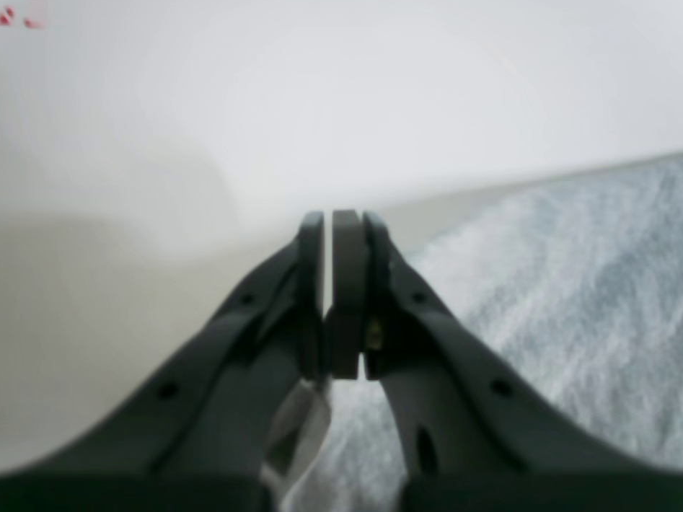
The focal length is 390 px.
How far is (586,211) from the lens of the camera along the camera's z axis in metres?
0.191

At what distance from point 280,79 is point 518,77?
0.392 feet

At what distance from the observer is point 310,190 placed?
184 millimetres

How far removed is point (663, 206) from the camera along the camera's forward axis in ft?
0.635

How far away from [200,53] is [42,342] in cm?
15.1

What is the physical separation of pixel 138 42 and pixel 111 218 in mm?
86

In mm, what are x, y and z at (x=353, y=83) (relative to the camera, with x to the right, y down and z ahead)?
(6, -84, 192)

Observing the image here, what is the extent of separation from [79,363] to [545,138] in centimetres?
24.2

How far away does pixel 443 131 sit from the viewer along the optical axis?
192 mm

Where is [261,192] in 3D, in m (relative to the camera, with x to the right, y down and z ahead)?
(-0.037, -0.029, 0.183)

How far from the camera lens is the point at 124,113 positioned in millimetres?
183

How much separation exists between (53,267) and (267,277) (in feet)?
0.455

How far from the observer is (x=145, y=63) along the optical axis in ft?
0.612

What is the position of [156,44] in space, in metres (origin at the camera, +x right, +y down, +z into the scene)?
(-0.089, -0.102, 0.188)

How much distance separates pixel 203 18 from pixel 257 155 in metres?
0.074

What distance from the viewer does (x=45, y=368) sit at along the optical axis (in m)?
0.169

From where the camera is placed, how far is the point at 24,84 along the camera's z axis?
18.2 cm

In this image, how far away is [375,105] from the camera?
191mm
